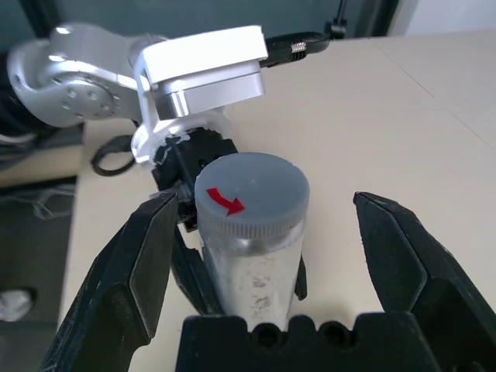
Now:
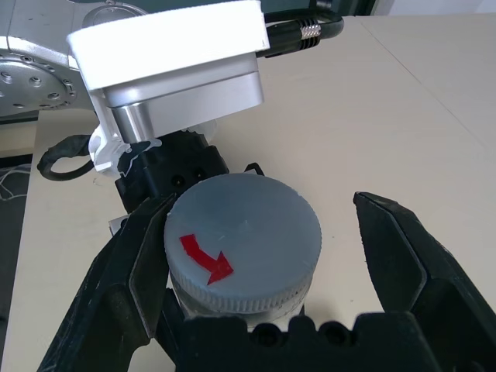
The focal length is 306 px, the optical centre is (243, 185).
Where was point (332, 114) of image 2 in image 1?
[346, 131]
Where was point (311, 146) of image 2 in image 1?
[325, 160]
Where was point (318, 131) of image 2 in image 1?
[332, 146]
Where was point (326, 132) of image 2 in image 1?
[340, 147]
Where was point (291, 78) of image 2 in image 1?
[307, 99]
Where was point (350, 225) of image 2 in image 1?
hidden
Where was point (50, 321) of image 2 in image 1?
hidden
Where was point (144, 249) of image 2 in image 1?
on the gripper
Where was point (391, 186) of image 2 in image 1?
[405, 196]
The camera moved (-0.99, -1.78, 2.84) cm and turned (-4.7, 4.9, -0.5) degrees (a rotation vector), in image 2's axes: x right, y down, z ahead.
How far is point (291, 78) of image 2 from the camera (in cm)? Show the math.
Match in image 1: (307, 99)
Lens distortion: small
Without the rotation = (307, 99) rotated by (4.7, -4.9, 0.5) degrees = (282, 73)
Parallax in x = 282 − 291 = -9 px, too small to triangulate
Depth by eye ≈ 50.9 cm
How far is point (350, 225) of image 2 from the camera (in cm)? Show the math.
Match in image 1: hidden, so can't triangulate
Depth by eye ≈ 33.1 cm
